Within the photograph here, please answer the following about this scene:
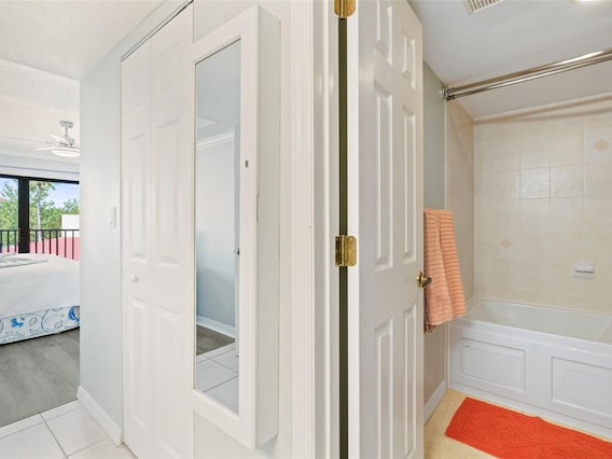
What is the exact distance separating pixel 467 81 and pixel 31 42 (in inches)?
107

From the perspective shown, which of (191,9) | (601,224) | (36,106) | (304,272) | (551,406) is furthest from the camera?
(36,106)

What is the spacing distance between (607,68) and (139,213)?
3027 mm

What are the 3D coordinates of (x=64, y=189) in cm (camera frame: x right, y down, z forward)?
(-473, -79, 627)

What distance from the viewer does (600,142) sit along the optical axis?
255 centimetres

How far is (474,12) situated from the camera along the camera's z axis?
61.3 inches

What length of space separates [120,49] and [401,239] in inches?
73.2

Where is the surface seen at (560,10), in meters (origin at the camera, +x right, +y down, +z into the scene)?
(1.25, -1.07, 1.55)

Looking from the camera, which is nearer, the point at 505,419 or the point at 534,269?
the point at 505,419

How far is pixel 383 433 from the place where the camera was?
3.78 feet

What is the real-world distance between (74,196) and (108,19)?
6.15 meters

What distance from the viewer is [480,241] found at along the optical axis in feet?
10.2

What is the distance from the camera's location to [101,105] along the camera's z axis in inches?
77.2

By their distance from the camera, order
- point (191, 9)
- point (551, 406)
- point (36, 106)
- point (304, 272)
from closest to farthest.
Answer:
point (304, 272) < point (191, 9) < point (551, 406) < point (36, 106)

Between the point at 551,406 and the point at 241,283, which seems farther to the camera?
the point at 551,406

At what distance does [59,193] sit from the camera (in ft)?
20.5

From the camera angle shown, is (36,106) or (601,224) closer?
(601,224)

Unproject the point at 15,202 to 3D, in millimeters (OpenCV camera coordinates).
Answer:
(-5131, -486, 5676)

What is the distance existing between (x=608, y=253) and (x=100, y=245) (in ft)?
12.2

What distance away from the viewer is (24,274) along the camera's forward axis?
3608 mm

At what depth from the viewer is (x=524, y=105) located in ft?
9.02

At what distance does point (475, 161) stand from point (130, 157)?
116 inches

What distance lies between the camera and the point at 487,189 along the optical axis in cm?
305
